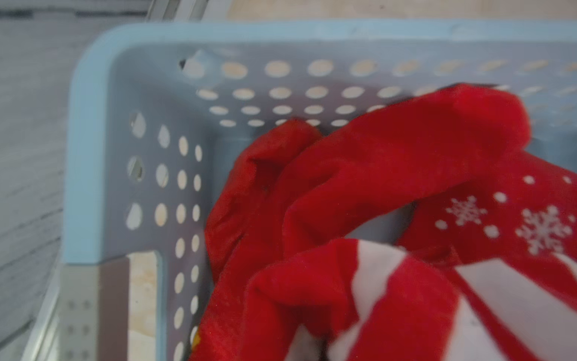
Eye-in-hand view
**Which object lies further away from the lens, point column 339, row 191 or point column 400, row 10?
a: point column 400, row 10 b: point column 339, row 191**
a

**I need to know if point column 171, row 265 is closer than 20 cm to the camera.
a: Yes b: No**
a

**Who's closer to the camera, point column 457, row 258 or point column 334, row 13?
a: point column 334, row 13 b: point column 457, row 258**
b

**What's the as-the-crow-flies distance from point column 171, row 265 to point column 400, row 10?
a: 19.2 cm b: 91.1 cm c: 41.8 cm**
a

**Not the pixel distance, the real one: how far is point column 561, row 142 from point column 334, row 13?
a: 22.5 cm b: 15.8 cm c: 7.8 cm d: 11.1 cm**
b

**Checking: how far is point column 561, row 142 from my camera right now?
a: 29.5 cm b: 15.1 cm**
b

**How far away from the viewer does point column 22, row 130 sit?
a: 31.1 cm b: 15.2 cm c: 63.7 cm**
b

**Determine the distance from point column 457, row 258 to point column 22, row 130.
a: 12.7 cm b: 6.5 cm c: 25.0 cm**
c

